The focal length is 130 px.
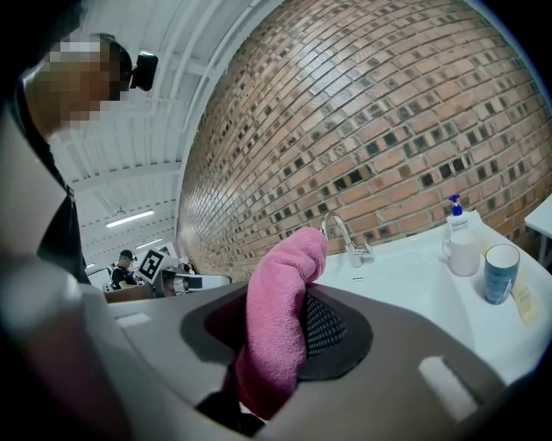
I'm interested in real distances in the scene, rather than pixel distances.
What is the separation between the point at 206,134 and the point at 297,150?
1.111m

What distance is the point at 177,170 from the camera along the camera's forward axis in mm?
2192

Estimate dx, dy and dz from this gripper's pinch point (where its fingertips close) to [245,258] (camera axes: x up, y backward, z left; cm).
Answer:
(-33.0, -108.6, 30.1)

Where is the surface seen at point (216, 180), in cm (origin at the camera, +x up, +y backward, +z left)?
(36.8, -116.2, 58.4)

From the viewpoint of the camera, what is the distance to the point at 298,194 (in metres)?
0.647

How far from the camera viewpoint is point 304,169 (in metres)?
0.590

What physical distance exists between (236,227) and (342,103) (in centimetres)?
111.1

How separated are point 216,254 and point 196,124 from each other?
1724 mm

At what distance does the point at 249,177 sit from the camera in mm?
848

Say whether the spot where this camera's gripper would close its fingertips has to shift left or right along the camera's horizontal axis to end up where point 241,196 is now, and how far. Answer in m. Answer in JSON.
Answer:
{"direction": "left", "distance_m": 0.272}

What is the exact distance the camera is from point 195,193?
169.3 cm

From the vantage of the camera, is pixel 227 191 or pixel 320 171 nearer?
pixel 320 171

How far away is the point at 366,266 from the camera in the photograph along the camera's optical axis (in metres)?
0.443

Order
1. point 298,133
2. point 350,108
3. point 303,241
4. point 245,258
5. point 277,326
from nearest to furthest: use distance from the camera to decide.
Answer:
point 277,326
point 303,241
point 350,108
point 298,133
point 245,258

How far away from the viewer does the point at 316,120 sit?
479 mm

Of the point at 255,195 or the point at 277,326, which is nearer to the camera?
the point at 277,326

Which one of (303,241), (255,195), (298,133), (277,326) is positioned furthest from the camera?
(255,195)

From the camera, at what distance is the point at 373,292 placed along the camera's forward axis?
33.8 cm

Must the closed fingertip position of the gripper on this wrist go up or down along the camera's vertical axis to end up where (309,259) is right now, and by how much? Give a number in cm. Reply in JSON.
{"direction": "up", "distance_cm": 2.4}

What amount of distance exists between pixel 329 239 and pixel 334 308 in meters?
0.585

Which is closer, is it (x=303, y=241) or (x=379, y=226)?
(x=303, y=241)

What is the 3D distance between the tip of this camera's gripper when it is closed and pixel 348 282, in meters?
0.484

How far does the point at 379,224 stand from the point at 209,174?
147.1cm

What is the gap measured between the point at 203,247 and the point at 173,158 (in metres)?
1.830

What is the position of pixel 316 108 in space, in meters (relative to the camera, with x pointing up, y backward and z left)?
(0.480, -0.458, -0.171)

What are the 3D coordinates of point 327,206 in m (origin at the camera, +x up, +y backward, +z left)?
(0.056, -0.568, -0.225)

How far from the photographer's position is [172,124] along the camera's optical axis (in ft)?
4.477
